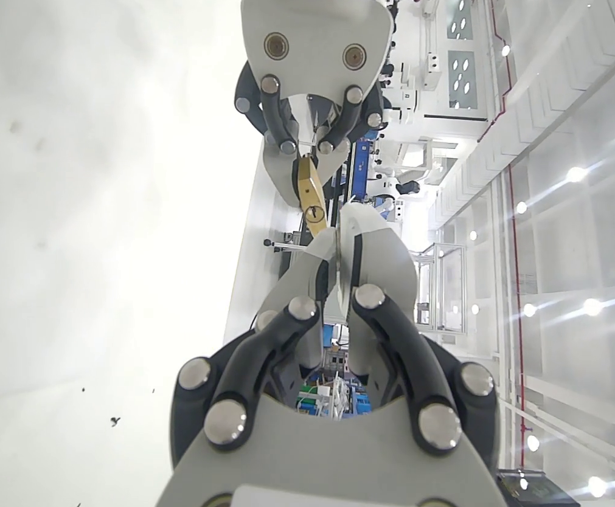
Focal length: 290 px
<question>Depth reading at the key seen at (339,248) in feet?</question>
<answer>0.4</answer>
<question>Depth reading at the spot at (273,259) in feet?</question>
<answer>10.3</answer>
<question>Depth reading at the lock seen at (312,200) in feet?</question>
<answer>0.5</answer>
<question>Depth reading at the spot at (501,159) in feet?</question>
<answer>14.4</answer>
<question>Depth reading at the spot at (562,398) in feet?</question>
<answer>10.8</answer>
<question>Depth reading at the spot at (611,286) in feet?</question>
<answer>9.2</answer>
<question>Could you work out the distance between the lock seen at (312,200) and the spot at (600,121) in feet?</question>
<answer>15.2</answer>
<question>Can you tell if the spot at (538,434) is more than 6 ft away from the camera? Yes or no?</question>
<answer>yes</answer>
